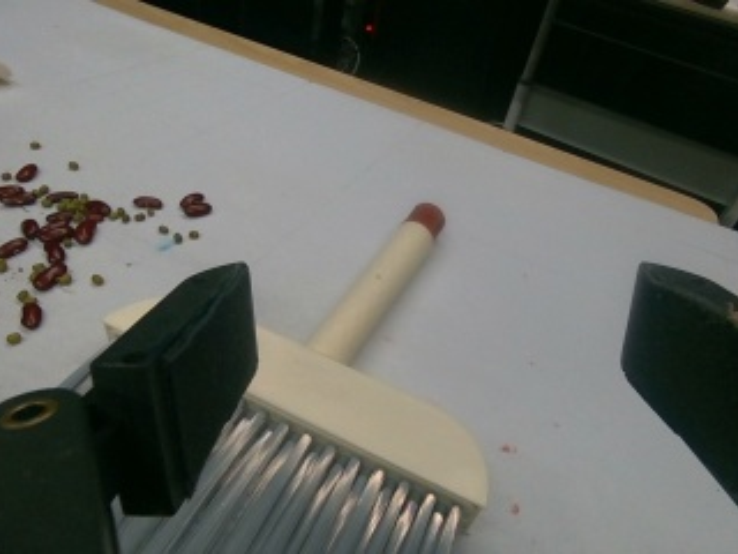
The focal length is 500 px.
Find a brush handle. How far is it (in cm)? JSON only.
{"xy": [337, 340], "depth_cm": 22.6}
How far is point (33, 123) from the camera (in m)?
0.332
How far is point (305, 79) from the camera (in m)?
0.480
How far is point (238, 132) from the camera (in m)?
0.377
